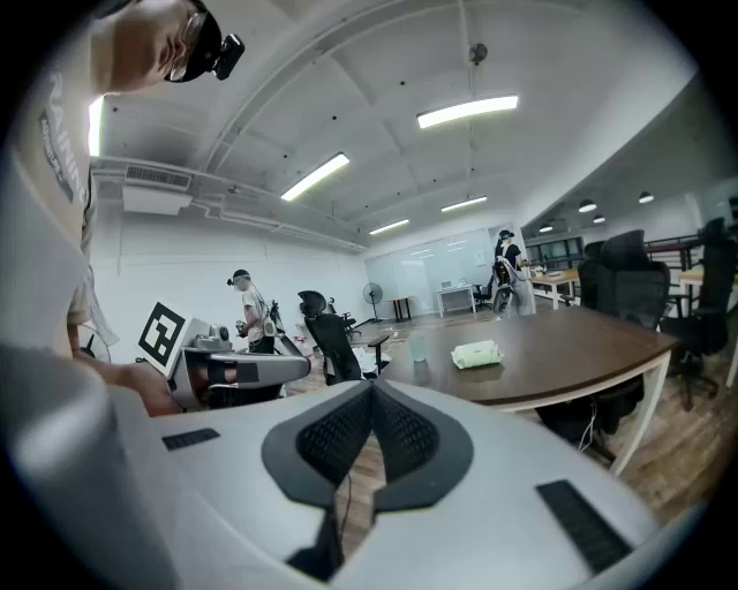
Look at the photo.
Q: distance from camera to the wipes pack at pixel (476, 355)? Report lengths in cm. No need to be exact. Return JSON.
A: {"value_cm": 58}
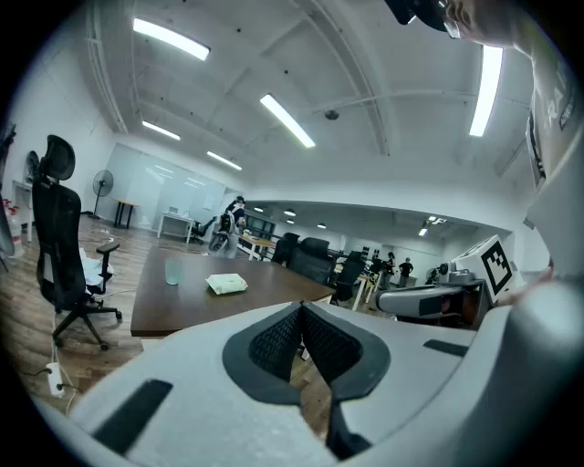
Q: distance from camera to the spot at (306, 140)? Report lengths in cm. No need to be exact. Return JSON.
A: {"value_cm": 223}
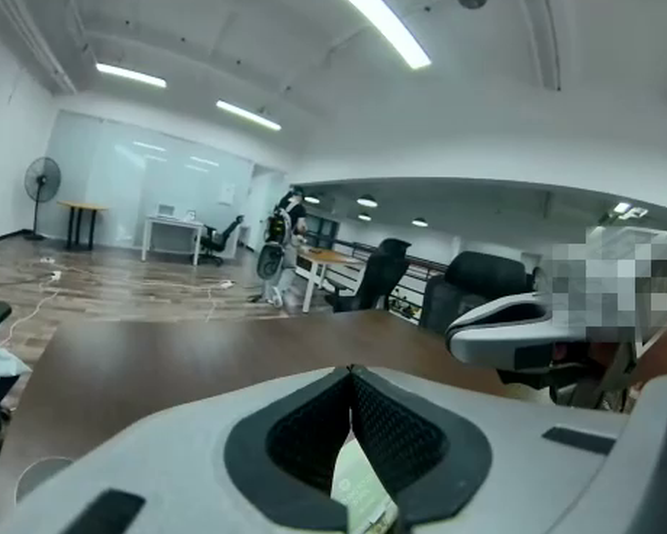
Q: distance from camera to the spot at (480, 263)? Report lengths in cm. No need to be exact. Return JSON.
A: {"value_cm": 86}
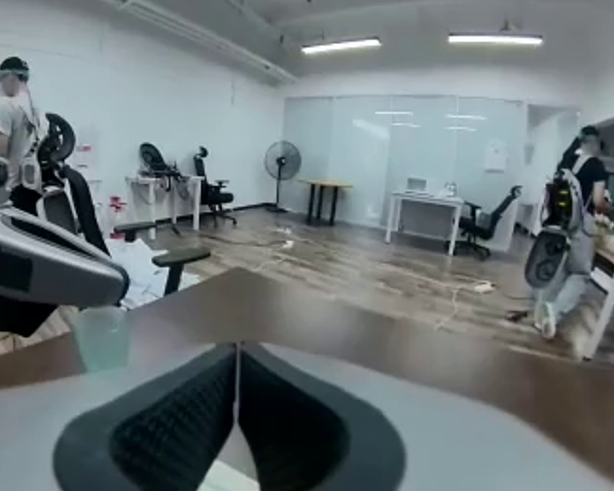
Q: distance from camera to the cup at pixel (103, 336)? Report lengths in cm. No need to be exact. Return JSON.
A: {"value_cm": 31}
